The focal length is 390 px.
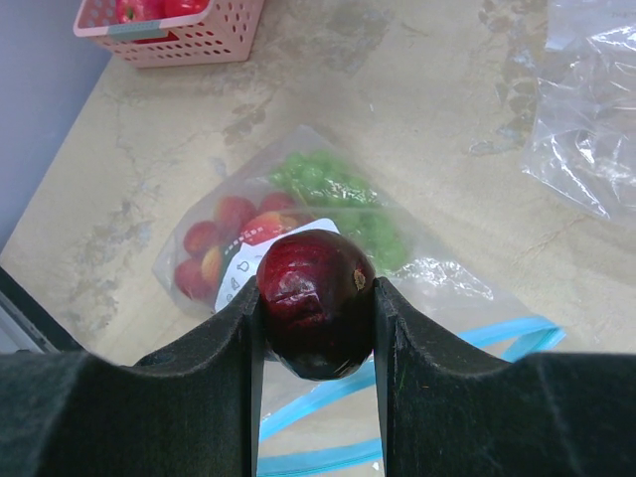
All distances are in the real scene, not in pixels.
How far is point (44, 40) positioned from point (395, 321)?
2.114ft

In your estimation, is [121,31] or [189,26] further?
[121,31]

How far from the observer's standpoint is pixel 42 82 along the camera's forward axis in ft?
1.748

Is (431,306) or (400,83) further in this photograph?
(400,83)

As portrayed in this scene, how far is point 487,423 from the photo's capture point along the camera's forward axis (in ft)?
0.151

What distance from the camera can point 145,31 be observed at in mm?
417

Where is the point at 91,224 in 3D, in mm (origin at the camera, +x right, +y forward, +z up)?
(-298, 495, 25)

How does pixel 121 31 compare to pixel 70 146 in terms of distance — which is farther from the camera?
pixel 70 146

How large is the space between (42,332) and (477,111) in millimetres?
557

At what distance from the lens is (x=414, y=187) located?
349 mm

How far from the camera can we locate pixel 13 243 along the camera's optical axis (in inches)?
21.58

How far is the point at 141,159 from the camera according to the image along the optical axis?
19.23 inches

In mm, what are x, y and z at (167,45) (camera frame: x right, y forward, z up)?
(-180, 443, 228)

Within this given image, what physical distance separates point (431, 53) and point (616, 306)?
27.0 cm

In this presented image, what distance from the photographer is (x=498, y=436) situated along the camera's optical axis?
0.044m

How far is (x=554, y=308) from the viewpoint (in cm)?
28.7

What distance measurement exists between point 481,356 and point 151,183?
473 mm

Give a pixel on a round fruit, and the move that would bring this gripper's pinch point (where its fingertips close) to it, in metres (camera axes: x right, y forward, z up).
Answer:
(315,293), offset (-0.002, -0.033, 0.001)
